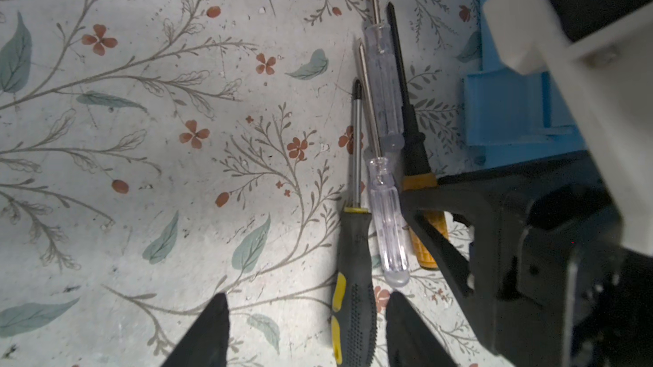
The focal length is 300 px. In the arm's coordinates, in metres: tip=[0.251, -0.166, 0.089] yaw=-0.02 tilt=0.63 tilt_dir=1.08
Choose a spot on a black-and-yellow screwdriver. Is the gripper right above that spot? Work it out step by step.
Black-and-yellow screwdriver: pixel (355, 306)
Going straight down, the gripper lands at: (260, 248)
Offset right in the picture ≈ 0.047 m
Offset up in the picture ≈ -0.028 m
Picture right, in the arm's axes = (cos(yaw), sin(yaw)) = (cos(-0.02), sin(-0.02)) = (1.000, -0.020)
Picture up, in the arm's axes = (-sin(yaw), cos(yaw)) = (0.020, 1.000)
Move = offset right * picture right + offset up * picture up = 0.047 * (1.000, -0.020) + (-0.028) * (0.020, 1.000) = (0.046, -0.029) m
Goal = tip + move = (0.251, -0.166) + (0.046, -0.029) = (0.297, -0.195) m
Distance to move = sqrt(0.046^2 + (-0.029)^2) = 0.054 m
Lined up (within 0.02 m)? 0.054 >= 0.02, so no
